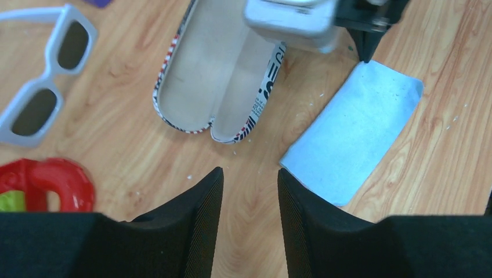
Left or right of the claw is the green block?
left
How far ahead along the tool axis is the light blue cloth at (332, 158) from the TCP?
~2.0in
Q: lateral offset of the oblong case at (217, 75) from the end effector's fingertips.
left: 1.3in
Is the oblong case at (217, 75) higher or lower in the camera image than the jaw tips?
higher
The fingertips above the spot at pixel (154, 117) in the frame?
no
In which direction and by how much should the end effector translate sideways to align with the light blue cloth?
right: 2.9in
